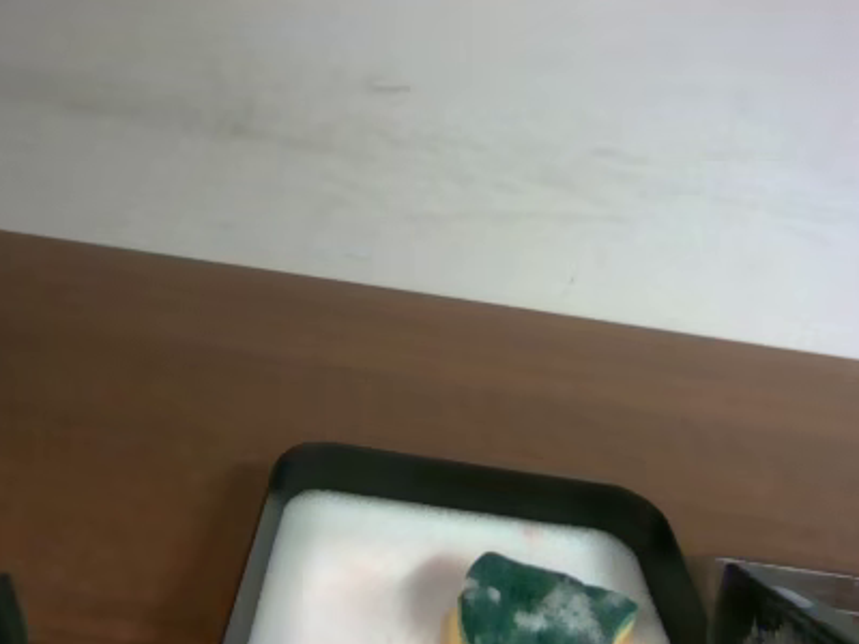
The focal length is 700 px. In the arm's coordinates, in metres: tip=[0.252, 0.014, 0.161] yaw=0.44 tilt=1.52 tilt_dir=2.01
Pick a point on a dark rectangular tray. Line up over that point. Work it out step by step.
Dark rectangular tray: pixel (321, 466)
Going straight down, the gripper lands: below the picture
Error right in the picture ≈ -0.007 m
Error up in the picture ≈ 0.211 m
Picture right, in the arm's axes = (cos(yaw), sin(yaw)) = (cos(0.44), sin(0.44)) = (0.905, 0.426)
Picture up, in the arm's axes = (-sin(yaw), cos(yaw)) = (-0.426, 0.905)
Move = error right × picture right + error up × picture up = -0.007 × (0.905, 0.426) + 0.211 × (-0.426, 0.905) = (-0.096, 0.188) m
New position = tip + move = (0.252, 0.014) + (-0.096, 0.188) = (0.156, 0.202) m
Distance to move = √((-0.096)² + 0.188²) = 0.211 m
Lined up before the move (within 0.02 m)? 0.211 ≥ 0.02, so no
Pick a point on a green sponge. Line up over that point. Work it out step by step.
Green sponge: pixel (540, 625)
Going straight down, the gripper lands: below the picture
Error right in the picture ≈ 0.084 m
Error up in the picture ≈ 0.119 m
Picture right, in the arm's axes = (cos(yaw), sin(yaw)) = (cos(0.44), sin(0.44)) = (0.905, 0.426)
Picture up, in the arm's axes = (-sin(yaw), cos(yaw)) = (-0.426, 0.905)
Move = error right × picture right + error up × picture up = 0.084 × (0.905, 0.426) + 0.119 × (-0.426, 0.905) = (0.025, 0.143) m
New position = tip + move = (0.252, 0.014) + (0.025, 0.143) = (0.277, 0.157) m
Distance to move = √(0.025² + 0.143²) = 0.145 m
Lined up before the move (within 0.02 m)? 0.145 ≥ 0.02, so no
